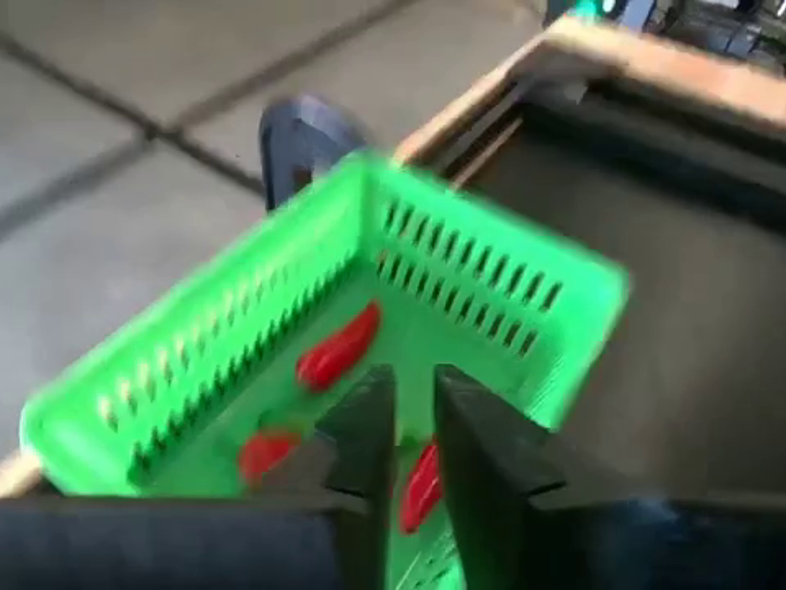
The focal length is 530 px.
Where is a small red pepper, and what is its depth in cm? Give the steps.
Position in the image: (271, 444)
Opposite edges: (241, 472), (284, 431)
Size in the image = sqrt((284 - 241)**2 + (472 - 431)**2) = 59 px
Actual size ~ 1.9 cm
Distance = focal length * actual size / size in the image = 530 * 1.9 / 59 = 17.1 cm
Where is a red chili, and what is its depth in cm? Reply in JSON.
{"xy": [331, 358], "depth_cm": 20.2}
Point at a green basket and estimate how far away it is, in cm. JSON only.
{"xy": [500, 297], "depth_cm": 20.4}
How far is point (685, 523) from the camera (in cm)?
3.5
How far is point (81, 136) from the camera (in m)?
1.751
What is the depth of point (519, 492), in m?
0.062
